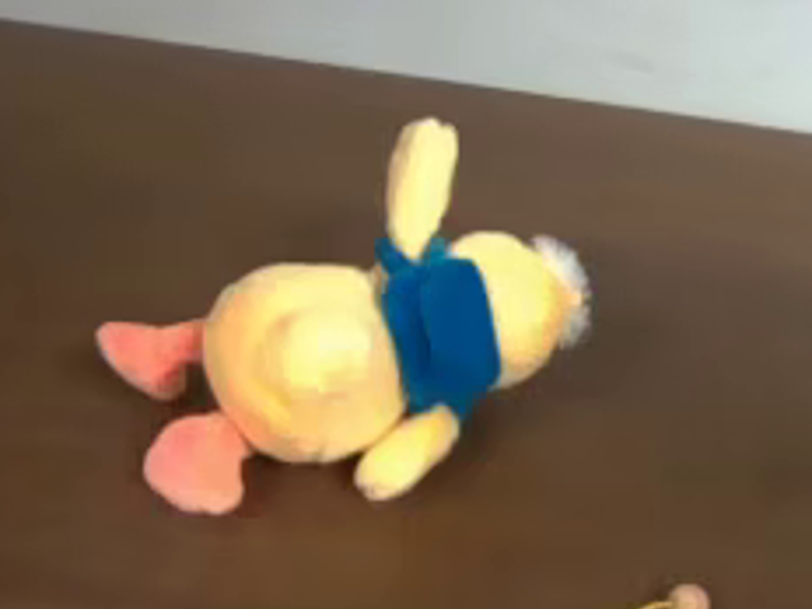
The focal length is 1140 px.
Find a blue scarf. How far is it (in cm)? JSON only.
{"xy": [439, 313], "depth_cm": 34.7}
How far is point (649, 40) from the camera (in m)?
0.594
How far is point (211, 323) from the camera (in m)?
0.341
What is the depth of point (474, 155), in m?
0.555
